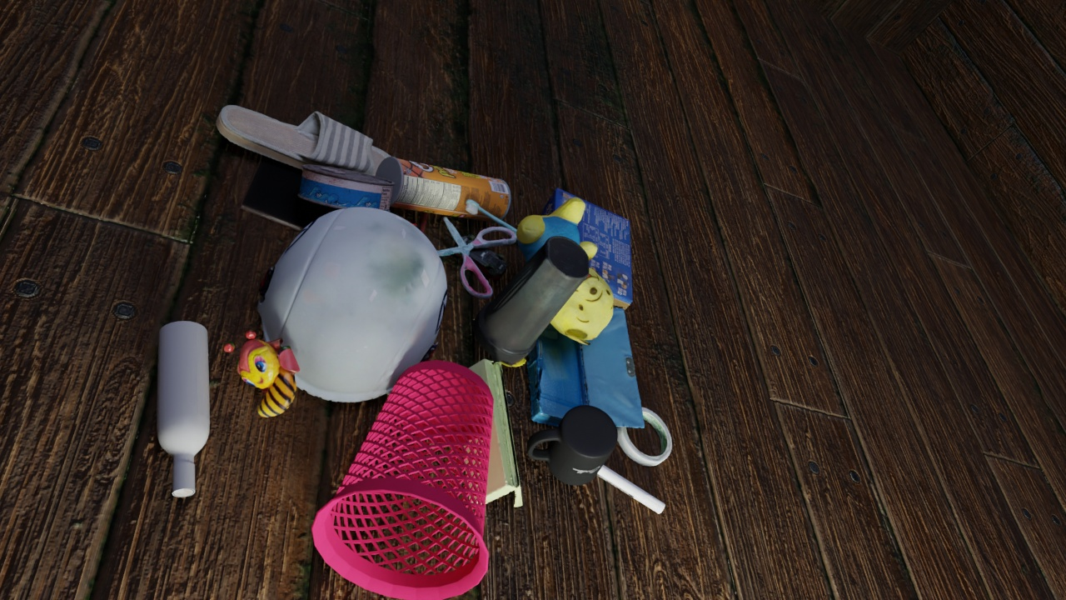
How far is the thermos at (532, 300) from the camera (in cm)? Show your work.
Edges: (584, 250), (486, 354)
Real span across the line of sight: about 19.8 cm
Span in pixels = sqrt((584 - 486)^2 + (354 - 250)^2) = 143 px
Focal length: about 760 px
Distance from the camera = focal length * real span / span in pixels = 760 * 19.8 / 143 = 105.2 cm
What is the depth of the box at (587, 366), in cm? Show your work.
Edges: (617, 308), (617, 426)
Real span across the line of sight: about 18.2 cm
Span in pixels = 426 - 308 = 118 px
Distance from the camera = focal length * real span / span in pixels = 760 * 18.2 / 118 = 117.2 cm
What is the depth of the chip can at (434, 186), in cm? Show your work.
Edges: (374, 174), (511, 202)
Real span across the line of sight: about 22.1 cm
Span in pixels = sqrt((511 - 374)^2 + (202 - 174)^2) = 140 px
Distance from the camera = focal length * real span / span in pixels = 760 * 22.1 / 140 = 120.0 cm
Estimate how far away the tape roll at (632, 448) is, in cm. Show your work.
Edges: (621, 426), (652, 466)
Real span across the line of sight: about 7.8 cm
Span in pixels = sqrt((652 - 621)^2 + (466 - 426)^2) = 51 px
Distance from the camera = focal length * real span / span in pixels = 760 * 7.8 / 51 = 116.2 cm
